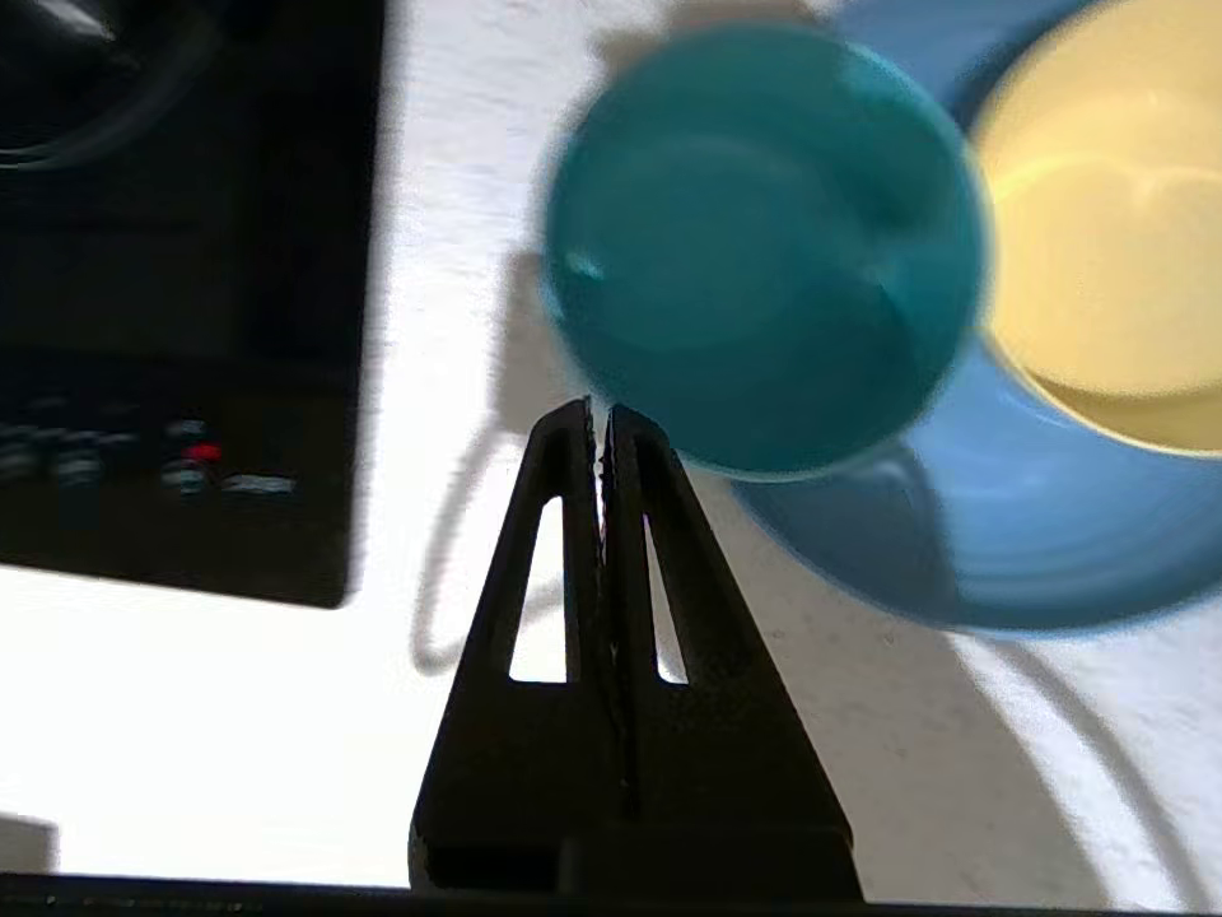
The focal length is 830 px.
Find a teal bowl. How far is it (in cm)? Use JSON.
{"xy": [764, 265], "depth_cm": 25.3}
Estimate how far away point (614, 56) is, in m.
0.288
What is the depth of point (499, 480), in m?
0.301
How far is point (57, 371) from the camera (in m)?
0.322
